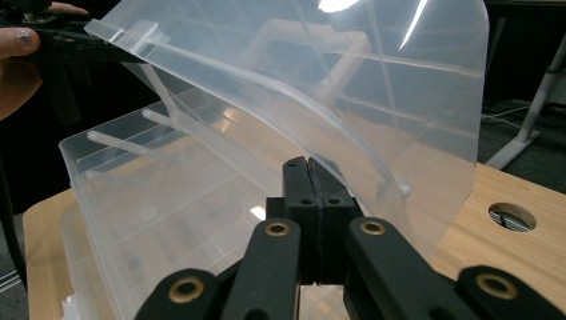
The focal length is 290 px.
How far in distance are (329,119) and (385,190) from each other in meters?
0.031

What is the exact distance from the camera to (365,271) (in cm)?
6.0

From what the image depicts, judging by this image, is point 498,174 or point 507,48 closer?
point 498,174

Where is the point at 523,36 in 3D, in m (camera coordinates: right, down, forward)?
(1.322, -0.675, 1.578)

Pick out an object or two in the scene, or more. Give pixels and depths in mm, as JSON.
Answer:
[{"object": "lid", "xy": [347, 86], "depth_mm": 94}]

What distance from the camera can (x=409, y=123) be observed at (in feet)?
0.379

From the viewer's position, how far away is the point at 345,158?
0.088 meters

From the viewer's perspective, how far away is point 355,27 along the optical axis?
0.098 m

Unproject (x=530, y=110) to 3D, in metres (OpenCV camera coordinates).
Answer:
(1.171, -0.235, 1.358)

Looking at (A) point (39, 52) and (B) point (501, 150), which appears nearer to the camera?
(A) point (39, 52)

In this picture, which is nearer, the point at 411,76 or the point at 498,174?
the point at 411,76

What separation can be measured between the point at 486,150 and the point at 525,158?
0.162 metres

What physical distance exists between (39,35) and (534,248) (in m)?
0.555

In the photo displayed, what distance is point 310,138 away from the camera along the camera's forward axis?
86 millimetres

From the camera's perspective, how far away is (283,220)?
0.073 m

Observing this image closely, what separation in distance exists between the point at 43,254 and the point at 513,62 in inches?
86.68

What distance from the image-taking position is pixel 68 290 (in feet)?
1.167

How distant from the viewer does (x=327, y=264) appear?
0.080 meters
